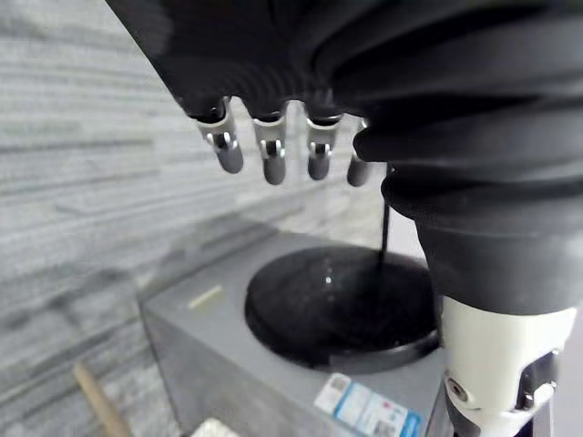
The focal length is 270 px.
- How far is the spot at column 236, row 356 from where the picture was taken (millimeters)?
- 495 millimeters
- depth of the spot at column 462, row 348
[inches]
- 2.9 inches
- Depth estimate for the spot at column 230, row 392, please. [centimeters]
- 54.0 centimeters
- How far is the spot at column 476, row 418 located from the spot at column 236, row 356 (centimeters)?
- 45.3 centimeters
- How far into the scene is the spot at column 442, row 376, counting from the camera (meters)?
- 0.420 meters
